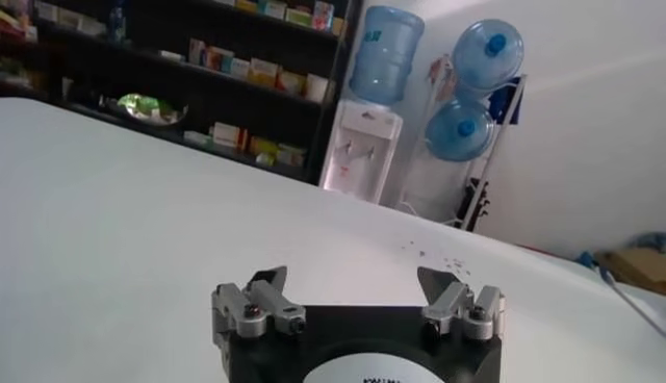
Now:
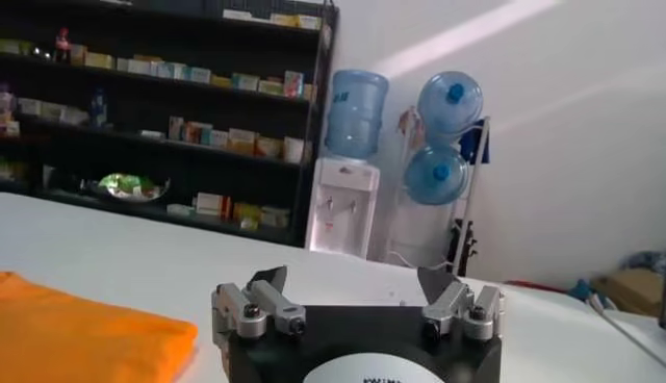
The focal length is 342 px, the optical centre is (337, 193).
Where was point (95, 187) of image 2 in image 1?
[113, 105]
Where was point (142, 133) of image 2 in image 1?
[161, 54]
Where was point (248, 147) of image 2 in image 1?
[269, 80]
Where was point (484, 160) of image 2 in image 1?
[512, 121]
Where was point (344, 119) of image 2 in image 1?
[373, 60]
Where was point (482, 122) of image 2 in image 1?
[517, 80]
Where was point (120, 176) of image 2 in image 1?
[138, 96]
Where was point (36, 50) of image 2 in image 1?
out of view
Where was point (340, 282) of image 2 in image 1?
[362, 226]
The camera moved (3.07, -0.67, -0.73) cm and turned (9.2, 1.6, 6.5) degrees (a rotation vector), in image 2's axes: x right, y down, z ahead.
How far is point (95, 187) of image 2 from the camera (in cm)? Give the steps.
In image 1: (113, 105)
Lens distortion: small
Corrected for the turn = (113, 105) rotated by (-9.2, -1.6, -6.5) degrees = (99, 187)
Disparity in x = 99 - 95 = 4 px, too small to triangulate
Estimated depth ≈ 182.4 cm
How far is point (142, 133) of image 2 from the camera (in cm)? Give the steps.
In image 1: (161, 54)
Lens distortion: small
Corrected for the turn = (161, 54) rotated by (-9.2, -1.6, -6.5) degrees = (146, 133)
Disparity in x = 146 - 142 = 4 px, too small to triangulate
Estimated depth ≈ 185.0 cm
